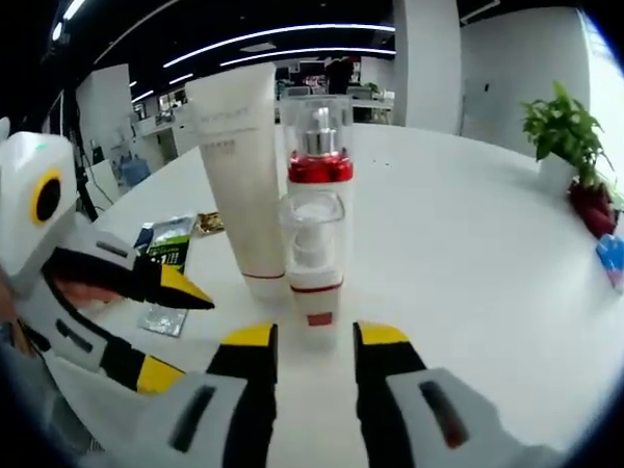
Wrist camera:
The depth at the red-collared pump bottle at 318,145 is 110 millimetres.
The depth at the small pump bottle at 312,258 is 98 millimetres.
The depth at the spot at pixel 242,156 is 116 millimetres.
The depth at the white tube at 240,176 is 123 millimetres.
The depth at the spot at pixel 414,263 is 221 millimetres.
The depth at the spot at pixel 345,403 is 118 millimetres.
